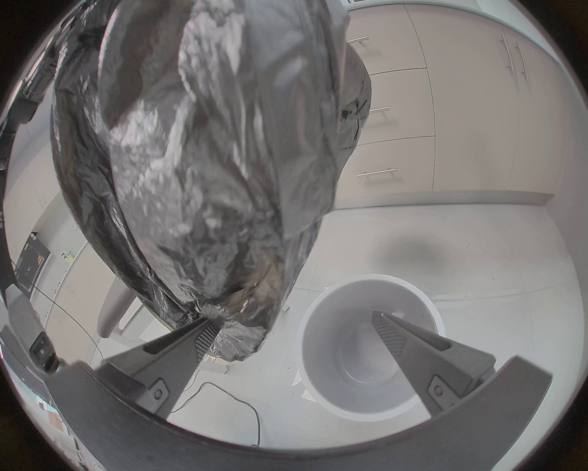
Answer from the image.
[INFO] sensor-to-surface at x=288, y=314 distance: 536 millimeters
[INFO] direct distance the surface at x=410, y=136–the surface at x=385, y=166: 143 millimeters
[INFO] estimated 3D distance, the surface at x=209, y=365 to the surface at x=354, y=160: 891 millimeters
[INFO] which farther the surface at x=410, y=136 vs the surface at x=385, y=166: the surface at x=385, y=166
[INFO] the surface at x=288, y=314–the surface at x=421, y=276 distance: 475 millimeters
[INFO] the surface at x=354, y=160 depth estimate: 550 millimeters
[INFO] camera depth of the surface at x=421, y=276: 427 millimeters
[INFO] the surface at x=389, y=264 depth value: 509 millimeters
